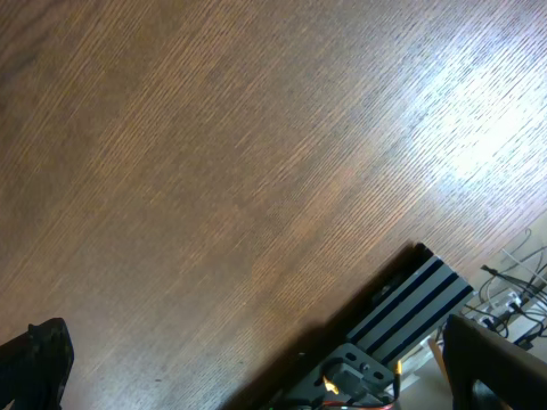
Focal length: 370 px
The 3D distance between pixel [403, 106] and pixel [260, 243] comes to 5.9 in.
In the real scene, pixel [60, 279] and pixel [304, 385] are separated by 9.2 in, point to point.
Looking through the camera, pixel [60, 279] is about 11.9 in away.
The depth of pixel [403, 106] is 10.9 in.
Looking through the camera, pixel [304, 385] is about 13.1 in away.
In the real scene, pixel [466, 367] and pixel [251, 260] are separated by 9.1 in, point to point.
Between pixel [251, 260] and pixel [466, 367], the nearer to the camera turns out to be pixel [466, 367].
